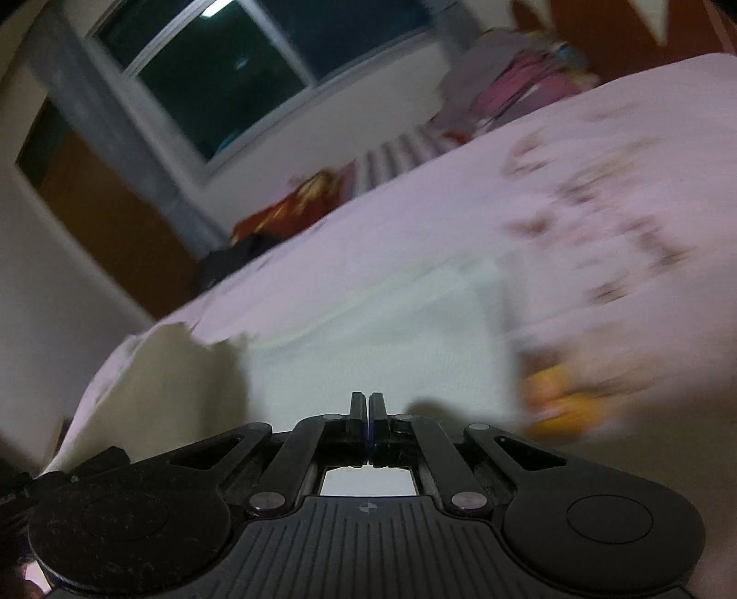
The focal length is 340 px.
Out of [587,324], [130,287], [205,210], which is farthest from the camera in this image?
[130,287]

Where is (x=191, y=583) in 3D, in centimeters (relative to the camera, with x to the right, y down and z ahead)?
(-2.5, 3.7, 3.3)

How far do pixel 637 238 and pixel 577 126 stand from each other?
222 millimetres

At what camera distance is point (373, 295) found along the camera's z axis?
30.1 cm

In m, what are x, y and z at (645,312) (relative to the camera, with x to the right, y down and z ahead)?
(0.163, -0.003, 0.153)

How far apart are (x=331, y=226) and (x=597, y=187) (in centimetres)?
33.5

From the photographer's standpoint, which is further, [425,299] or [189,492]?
[425,299]

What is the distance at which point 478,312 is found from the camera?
0.739ft

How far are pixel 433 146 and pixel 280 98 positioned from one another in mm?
946

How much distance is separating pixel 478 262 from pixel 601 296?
0.104 meters

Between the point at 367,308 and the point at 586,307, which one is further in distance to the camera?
the point at 367,308

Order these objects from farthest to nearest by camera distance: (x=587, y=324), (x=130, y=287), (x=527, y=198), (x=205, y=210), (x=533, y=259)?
(x=130, y=287) → (x=205, y=210) → (x=527, y=198) → (x=533, y=259) → (x=587, y=324)

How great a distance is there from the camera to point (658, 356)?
0.134 m

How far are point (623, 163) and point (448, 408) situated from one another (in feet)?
0.919

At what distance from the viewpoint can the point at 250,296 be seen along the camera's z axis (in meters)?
0.450

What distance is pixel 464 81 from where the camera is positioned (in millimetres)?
1122

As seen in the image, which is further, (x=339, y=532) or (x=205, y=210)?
(x=205, y=210)

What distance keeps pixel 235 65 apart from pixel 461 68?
3.899 feet

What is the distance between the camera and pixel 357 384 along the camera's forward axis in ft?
0.791

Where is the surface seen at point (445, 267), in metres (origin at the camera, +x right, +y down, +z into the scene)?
(0.063, -0.042, 0.276)

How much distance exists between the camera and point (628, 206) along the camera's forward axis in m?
0.203

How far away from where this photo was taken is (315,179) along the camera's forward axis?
51.77 inches

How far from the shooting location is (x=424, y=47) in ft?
4.375
